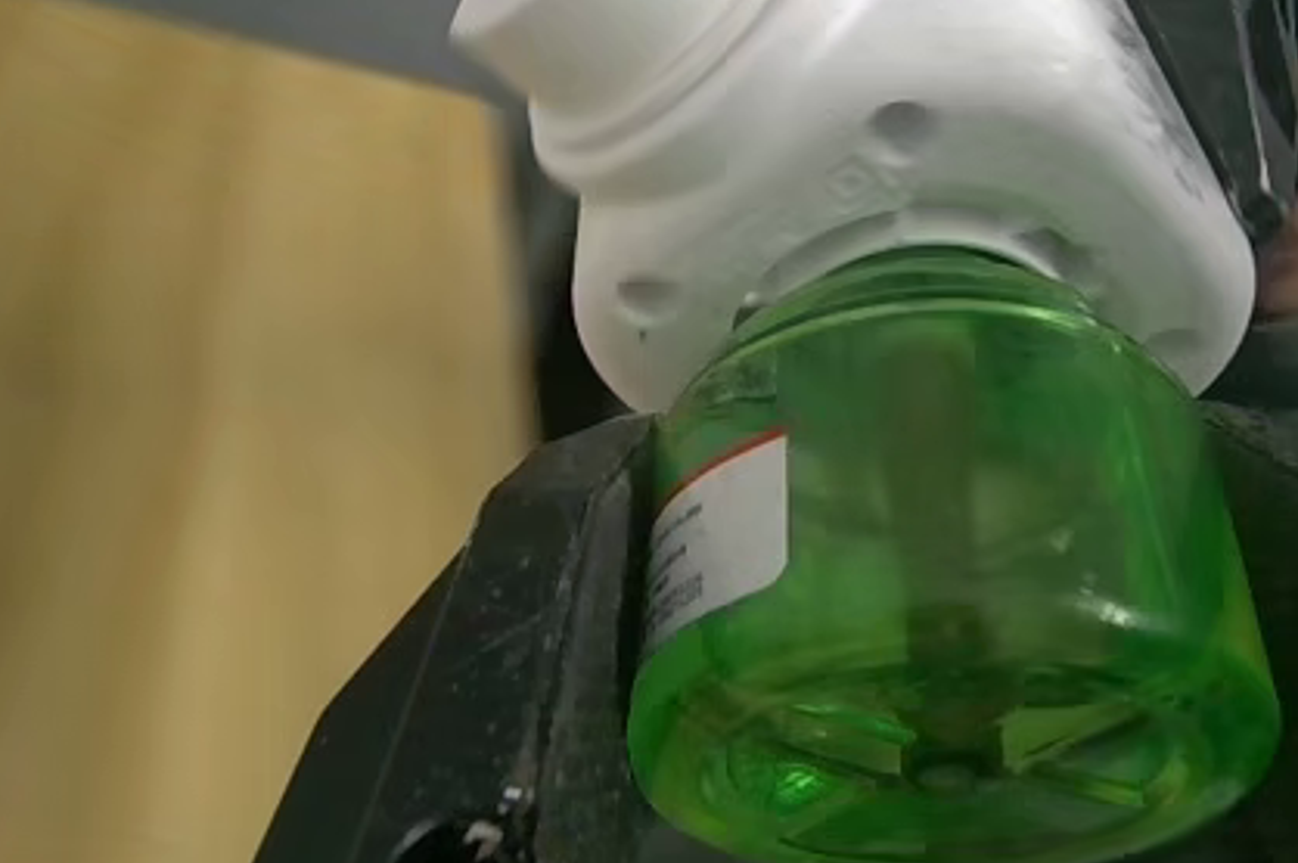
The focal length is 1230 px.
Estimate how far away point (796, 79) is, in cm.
8.8
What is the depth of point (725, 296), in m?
0.104
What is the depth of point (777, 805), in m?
0.080
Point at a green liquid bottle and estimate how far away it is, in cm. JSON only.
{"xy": [954, 575], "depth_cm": 6.7}
